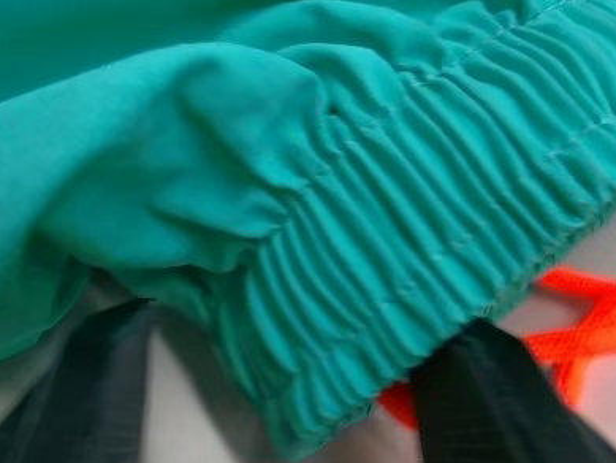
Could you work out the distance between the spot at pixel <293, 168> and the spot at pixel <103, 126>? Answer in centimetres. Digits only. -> 2.6
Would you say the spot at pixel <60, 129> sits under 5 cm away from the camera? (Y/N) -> N.
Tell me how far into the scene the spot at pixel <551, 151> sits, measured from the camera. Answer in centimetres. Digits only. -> 8.1
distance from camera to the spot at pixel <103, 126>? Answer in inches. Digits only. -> 3.1
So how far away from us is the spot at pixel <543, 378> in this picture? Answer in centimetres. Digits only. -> 7.1
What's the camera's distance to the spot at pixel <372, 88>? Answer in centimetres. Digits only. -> 8.5
